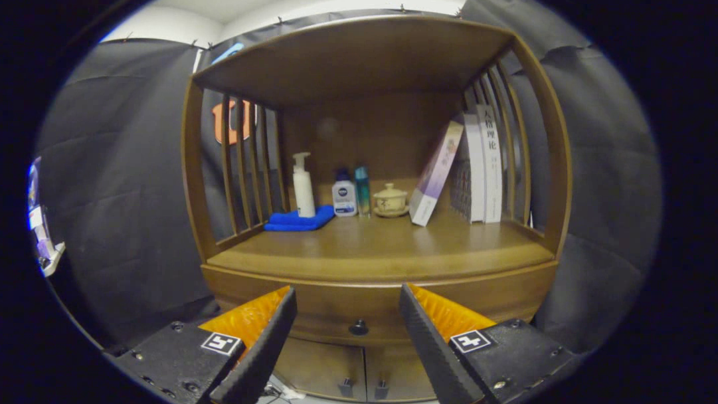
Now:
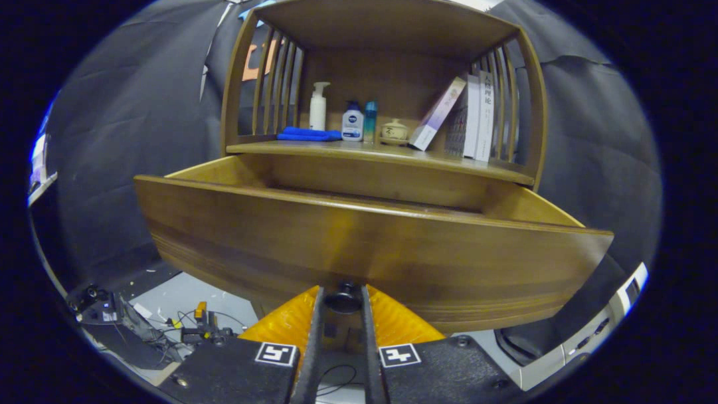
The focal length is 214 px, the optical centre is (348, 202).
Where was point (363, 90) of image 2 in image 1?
[349, 152]
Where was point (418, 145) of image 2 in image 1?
[418, 221]
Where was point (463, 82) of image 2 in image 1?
[460, 127]
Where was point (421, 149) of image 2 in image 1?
[422, 225]
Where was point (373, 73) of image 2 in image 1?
[355, 128]
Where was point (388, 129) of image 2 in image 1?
[383, 201]
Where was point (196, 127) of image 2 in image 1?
hidden
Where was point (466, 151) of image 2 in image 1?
[474, 215]
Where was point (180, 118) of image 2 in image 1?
[175, 188]
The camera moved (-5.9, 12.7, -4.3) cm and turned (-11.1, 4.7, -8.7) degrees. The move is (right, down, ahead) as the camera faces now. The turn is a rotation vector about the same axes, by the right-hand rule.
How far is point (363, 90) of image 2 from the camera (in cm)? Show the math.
Match in image 1: (349, 152)
Lens distortion: too large to triangulate
Estimated depth ~ 57.1 cm
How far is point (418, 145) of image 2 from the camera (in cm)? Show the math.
Match in image 1: (418, 221)
Lens distortion: too large to triangulate
Estimated depth ~ 45.6 cm
